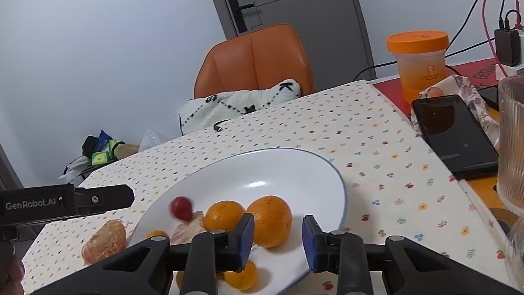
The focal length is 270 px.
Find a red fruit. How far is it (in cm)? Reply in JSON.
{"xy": [181, 207], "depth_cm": 25.7}
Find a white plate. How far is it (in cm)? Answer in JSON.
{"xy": [298, 176], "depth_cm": 26.5}
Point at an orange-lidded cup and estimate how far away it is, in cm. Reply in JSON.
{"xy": [418, 51], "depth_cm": 32.4}
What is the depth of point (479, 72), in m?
0.417
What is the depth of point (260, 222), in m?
0.199
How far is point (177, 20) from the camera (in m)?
1.491
